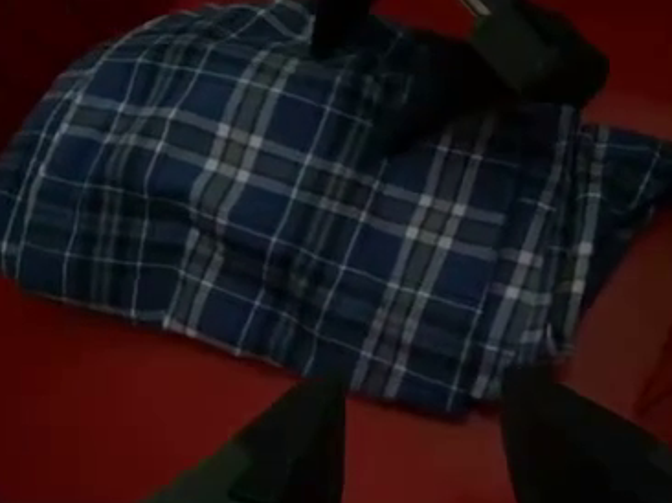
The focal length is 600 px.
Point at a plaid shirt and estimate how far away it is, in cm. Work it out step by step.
Pixel: (173, 221)
Edges: (287, 366), (391, 25)
Size in the image = √((391 − 287)² + (366 − 25)²) = 357 px
Physical size ≈ 13.3 cm
Depth = focal length × physical size ÷ size in the image = 600 × 13.3 ÷ 357 = 22.4 cm
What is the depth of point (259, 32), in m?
0.232
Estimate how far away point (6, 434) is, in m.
0.256
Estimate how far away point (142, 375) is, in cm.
24.9
